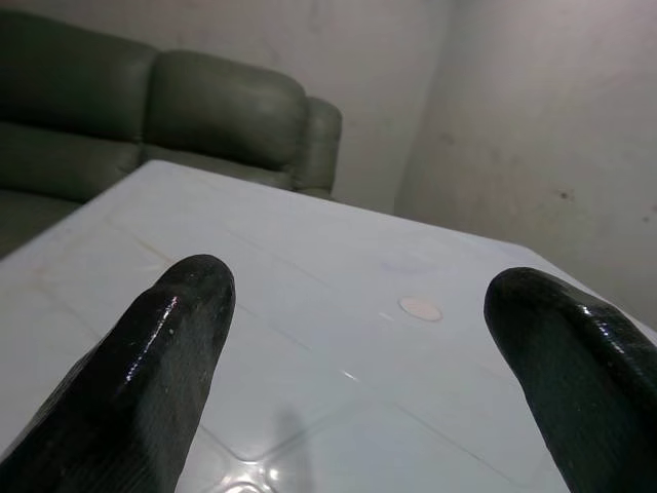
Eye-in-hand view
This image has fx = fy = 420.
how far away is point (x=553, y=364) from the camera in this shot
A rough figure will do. about 8 cm
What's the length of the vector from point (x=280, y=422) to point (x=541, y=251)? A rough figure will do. about 91 cm
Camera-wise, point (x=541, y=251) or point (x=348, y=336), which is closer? point (x=348, y=336)
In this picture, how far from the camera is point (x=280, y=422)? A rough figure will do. about 25 cm
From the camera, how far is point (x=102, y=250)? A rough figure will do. about 39 cm
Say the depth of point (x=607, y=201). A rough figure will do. about 85 cm
